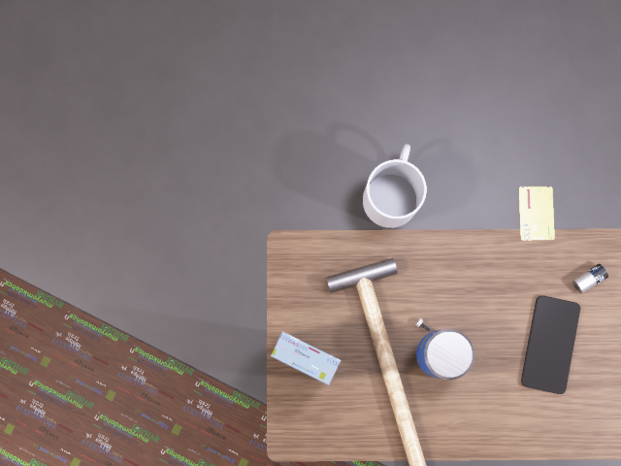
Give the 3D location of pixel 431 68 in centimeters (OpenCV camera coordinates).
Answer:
(19.7, -26.9, 158.0)

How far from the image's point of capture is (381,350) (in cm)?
149.7

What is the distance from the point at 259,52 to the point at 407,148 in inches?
11.96

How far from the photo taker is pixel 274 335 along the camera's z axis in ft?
5.000

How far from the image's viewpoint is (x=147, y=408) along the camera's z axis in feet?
7.320

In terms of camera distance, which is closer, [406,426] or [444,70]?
[406,426]

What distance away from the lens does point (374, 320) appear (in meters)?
1.502

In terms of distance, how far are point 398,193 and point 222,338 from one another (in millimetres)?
362

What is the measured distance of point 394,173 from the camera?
1541 millimetres

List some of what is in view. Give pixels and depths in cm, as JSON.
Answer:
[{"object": "mug", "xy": [394, 192], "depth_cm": 155.0}, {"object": "hammer", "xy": [382, 347], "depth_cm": 149.8}]

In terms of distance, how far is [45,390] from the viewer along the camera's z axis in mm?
2235

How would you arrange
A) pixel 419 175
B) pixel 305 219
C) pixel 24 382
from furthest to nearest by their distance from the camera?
pixel 24 382 → pixel 305 219 → pixel 419 175

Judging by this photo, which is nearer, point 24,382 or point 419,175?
point 419,175

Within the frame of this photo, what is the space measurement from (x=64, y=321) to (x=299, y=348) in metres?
1.064

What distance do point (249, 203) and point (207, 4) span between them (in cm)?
33.9

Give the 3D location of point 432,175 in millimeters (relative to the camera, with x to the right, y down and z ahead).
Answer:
(196, -93, 1558)

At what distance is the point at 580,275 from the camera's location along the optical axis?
4.997ft

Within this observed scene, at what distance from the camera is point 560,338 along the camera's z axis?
151.8cm
